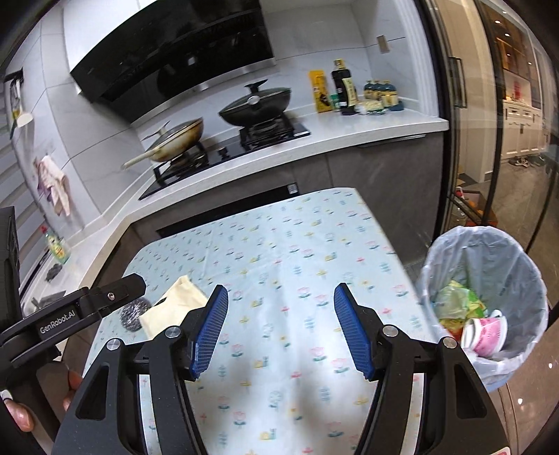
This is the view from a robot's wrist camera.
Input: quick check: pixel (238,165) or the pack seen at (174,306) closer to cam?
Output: the pack seen at (174,306)
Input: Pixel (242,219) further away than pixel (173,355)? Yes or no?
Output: yes
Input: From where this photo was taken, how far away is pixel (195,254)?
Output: 47.0 cm
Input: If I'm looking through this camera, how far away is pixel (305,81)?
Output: 93.9 cm
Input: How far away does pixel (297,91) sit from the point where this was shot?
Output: 97.5 cm
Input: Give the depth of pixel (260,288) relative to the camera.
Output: 33.8 cm
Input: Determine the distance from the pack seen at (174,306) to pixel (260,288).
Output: 14.7 cm
